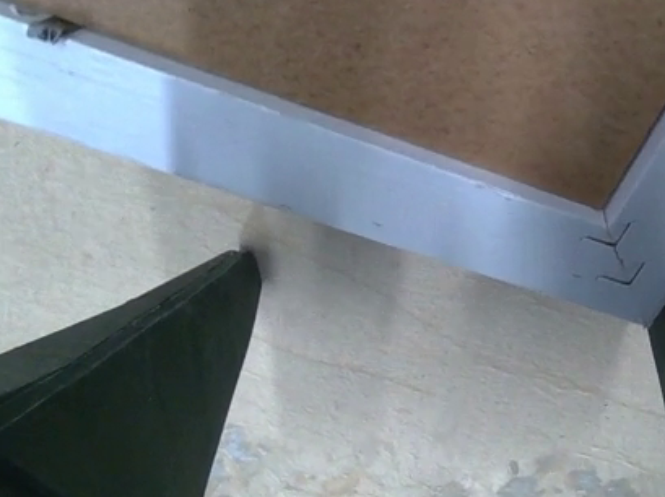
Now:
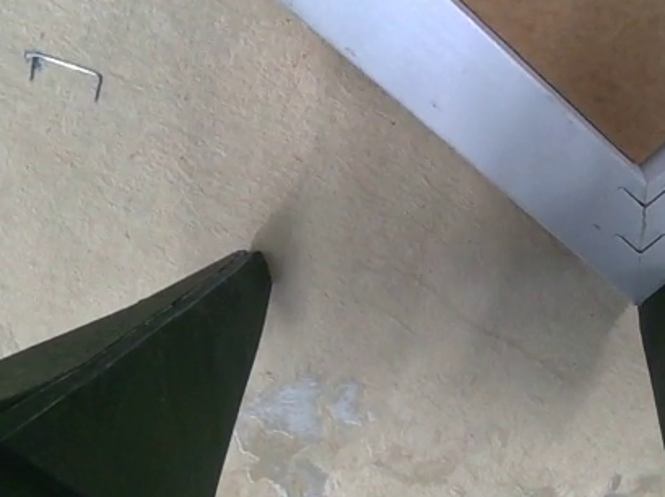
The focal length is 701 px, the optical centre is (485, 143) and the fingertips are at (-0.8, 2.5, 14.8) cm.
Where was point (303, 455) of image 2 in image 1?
[221, 492]
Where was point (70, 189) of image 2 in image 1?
out of view
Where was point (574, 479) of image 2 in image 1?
[474, 471]
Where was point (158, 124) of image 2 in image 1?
out of view
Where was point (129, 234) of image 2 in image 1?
out of view
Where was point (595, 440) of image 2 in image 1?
[476, 436]
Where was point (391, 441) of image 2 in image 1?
[291, 468]
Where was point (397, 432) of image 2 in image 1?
[291, 460]
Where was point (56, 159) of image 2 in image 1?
out of view
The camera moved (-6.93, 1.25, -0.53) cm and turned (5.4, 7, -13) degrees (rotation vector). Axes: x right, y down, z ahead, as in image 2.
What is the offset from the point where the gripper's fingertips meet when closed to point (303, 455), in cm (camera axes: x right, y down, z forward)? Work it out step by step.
Match in image 1: (221, 492)
Lens distortion: small
Without the rotation = (221, 492) rotated by (-5.4, -7, 13) degrees = (11, 516)
Disparity in x = 11 - 303 = -292 px
Pixels from centre = 11 - 485 = -474 px
Depth = (focal length * move right - pixels from centre * move ahead) / disparity = (701 * (-6.93) - (-474) * (-0.53)) / (-292) = (-4857.93 - 251.22) / (-292) = -5109.15 / (-292) = 17.5 cm
Right of the camera = (x - centre x) * depth / focal length = (303 - 485) * 17.5 / 701 = -4.5 cm
Down from the camera = (y - centre y) * depth / focal length = (455 - 143) * 17.5 / 701 = 7.8 cm
From the fingertips = (right, down, depth) - fingertips = (-4.5, 7.8, 17.5) - (-0.8, 2.5, 14.8) = (-3.7, 5.3, 2.7) cm
Between the fingers? no
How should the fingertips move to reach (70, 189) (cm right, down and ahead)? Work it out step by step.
Match in image 1: out of view, so can't triangulate
Depth by eye ≈ 14.1 cm
Right of the camera = (x - centre x) * depth / focal length = (70 - 485) * 14.1 / 701 = -8.3 cm
Down from the camera = (y - centre y) * depth / focal length = (189 - 143) * 14.1 / 701 = 0.9 cm
From the fingertips = (right, down, depth) - fingertips = (-8.3, 0.9, 14.1) - (-0.8, 2.5, 14.8) = (-7.5, -1.6, -0.7) cm
Between the fingers? no
